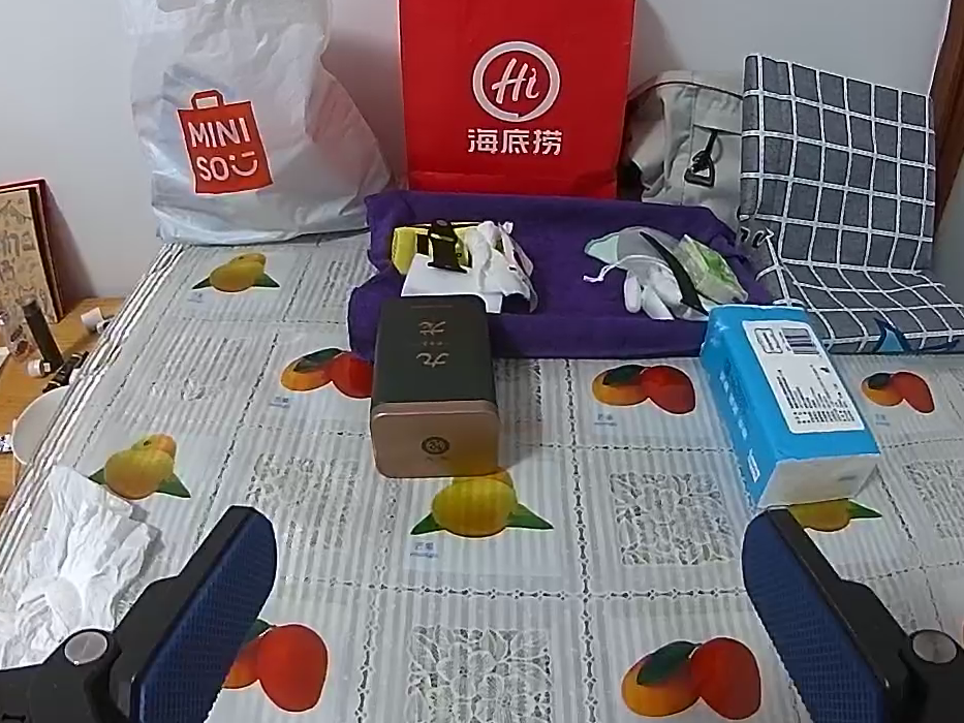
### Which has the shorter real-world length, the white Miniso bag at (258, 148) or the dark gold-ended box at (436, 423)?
the dark gold-ended box

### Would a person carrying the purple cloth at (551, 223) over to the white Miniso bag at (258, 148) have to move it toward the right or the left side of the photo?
left

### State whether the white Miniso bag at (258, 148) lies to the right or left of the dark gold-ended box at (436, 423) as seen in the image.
left

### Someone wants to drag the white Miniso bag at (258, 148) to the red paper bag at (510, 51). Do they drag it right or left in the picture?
right

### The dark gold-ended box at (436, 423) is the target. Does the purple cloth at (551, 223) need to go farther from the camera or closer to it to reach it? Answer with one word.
closer

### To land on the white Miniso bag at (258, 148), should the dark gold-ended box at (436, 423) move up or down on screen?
up

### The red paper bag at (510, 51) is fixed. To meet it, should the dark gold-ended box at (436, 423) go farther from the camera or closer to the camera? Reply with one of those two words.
farther

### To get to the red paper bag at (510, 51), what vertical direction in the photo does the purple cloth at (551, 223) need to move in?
up

